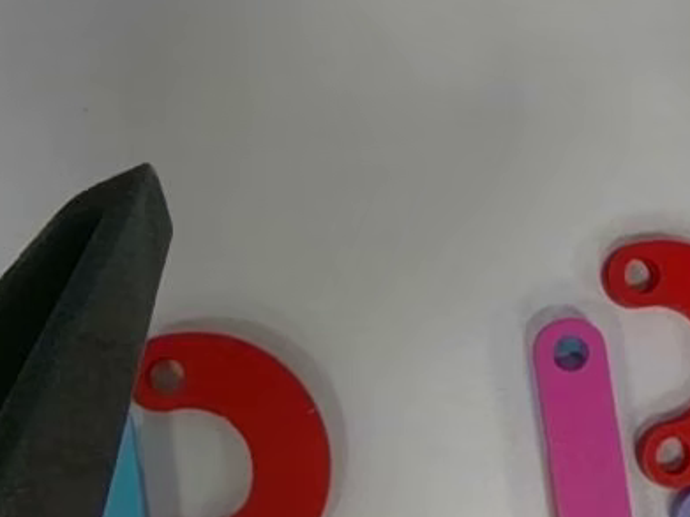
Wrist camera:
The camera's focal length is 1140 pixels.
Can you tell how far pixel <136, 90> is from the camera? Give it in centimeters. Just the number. 31.7
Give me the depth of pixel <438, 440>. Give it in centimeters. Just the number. 31.0
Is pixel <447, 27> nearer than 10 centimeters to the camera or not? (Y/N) N
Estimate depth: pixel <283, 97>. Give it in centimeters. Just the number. 31.5
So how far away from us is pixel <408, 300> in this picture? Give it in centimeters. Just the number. 31.1
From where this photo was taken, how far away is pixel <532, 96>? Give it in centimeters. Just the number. 31.3
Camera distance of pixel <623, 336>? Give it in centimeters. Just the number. 30.9
